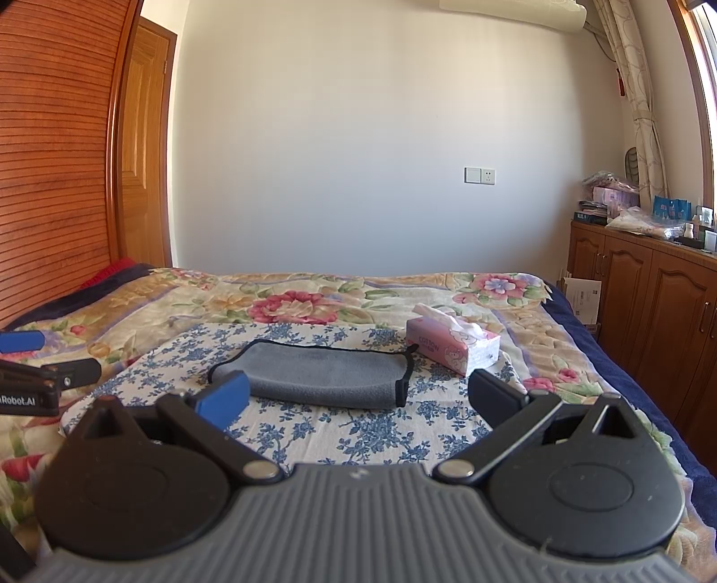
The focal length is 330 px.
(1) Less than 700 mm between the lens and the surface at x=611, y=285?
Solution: No.
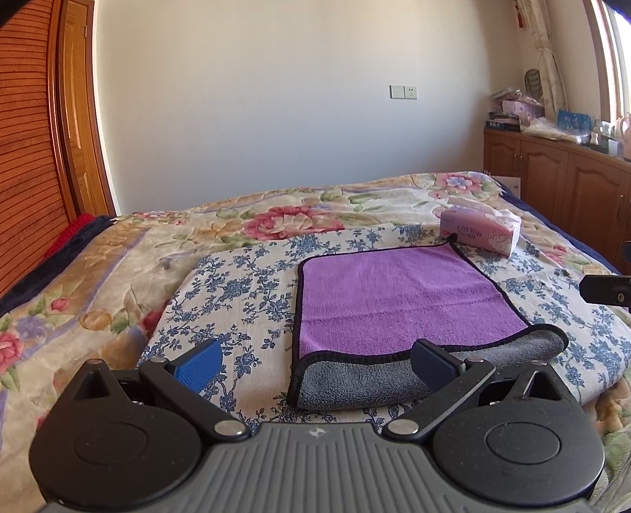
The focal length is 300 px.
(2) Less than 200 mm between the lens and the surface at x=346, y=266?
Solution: No.
